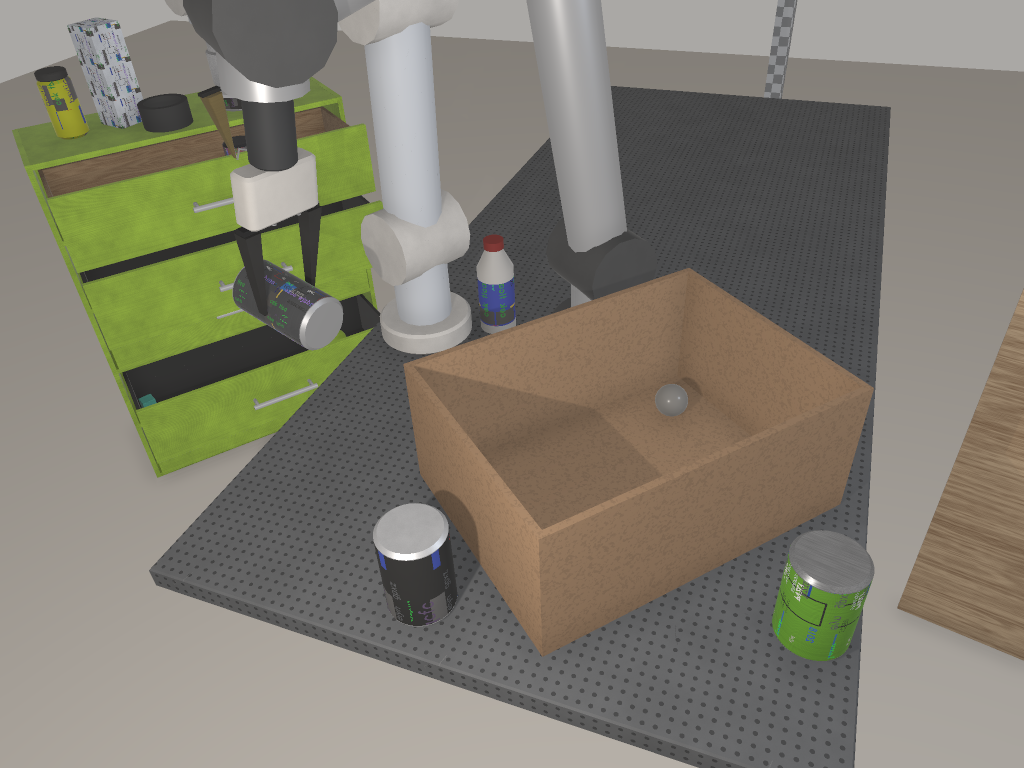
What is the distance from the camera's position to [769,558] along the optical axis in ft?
2.868

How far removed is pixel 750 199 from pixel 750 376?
2.339 feet

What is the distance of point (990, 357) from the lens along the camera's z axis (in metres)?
2.303

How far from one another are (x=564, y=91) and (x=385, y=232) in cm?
31.4

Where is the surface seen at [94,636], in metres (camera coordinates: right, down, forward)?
(-0.867, 0.524, 1.672)

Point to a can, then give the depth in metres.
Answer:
[292, 307], 0.895 metres

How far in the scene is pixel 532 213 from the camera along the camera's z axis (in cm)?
157.5

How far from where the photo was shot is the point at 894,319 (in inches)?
97.49

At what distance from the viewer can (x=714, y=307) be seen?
100.9 cm

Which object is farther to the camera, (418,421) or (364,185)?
(364,185)

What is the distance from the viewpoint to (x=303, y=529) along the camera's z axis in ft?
3.074

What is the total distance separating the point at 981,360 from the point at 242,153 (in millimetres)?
2035

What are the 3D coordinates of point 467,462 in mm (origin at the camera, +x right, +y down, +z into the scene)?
(-44, 78, 801)

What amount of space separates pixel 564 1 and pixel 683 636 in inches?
26.84

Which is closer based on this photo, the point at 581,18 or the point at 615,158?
the point at 581,18

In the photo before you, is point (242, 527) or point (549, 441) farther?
point (549, 441)

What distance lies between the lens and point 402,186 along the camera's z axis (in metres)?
1.070

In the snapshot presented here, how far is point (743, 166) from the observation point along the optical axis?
1713mm
